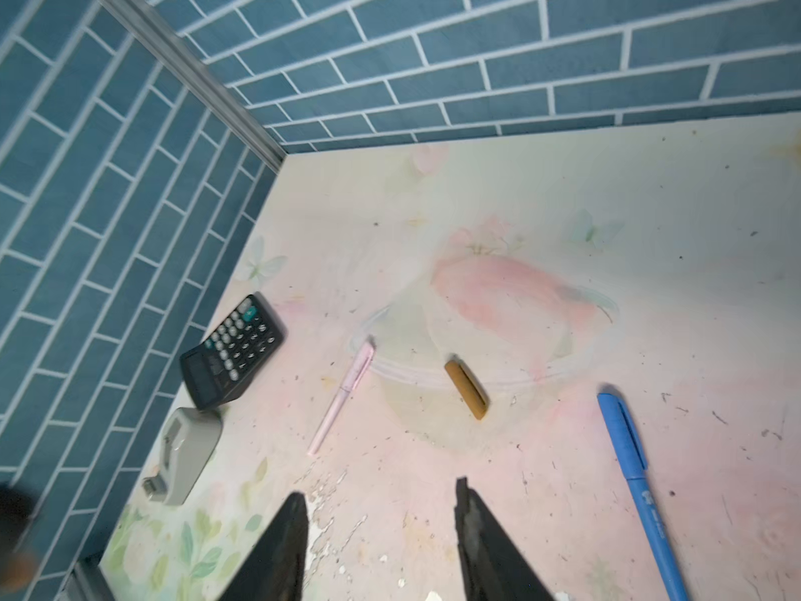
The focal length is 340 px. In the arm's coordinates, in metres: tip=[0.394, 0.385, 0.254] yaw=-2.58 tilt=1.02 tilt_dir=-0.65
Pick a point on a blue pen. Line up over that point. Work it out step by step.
Blue pen: at (624, 436)
Spot straight below the gripper: (516, 498)
Error right in the picture ≈ 0.085 m
Error up in the picture ≈ 0.039 m
Picture right, in the arm's axes = (cos(yaw), sin(yaw)) = (cos(-2.58), sin(-2.58)) = (-0.846, -0.533)
Picture up, in the arm's axes = (-sin(yaw), cos(yaw)) = (0.533, -0.846)
Move = error right · picture right + error up · picture up = 0.085 · (-0.846, -0.533) + 0.039 · (0.533, -0.846) = (-0.051, -0.078) m
New position = tip + move = (0.394, 0.385) + (-0.051, -0.078) = (0.343, 0.307) m
Distance to move = √((-0.051)² + (-0.078)²) = 0.093 m
Lined up already (within 0.02 m)? 0.093 ≥ 0.02, so no
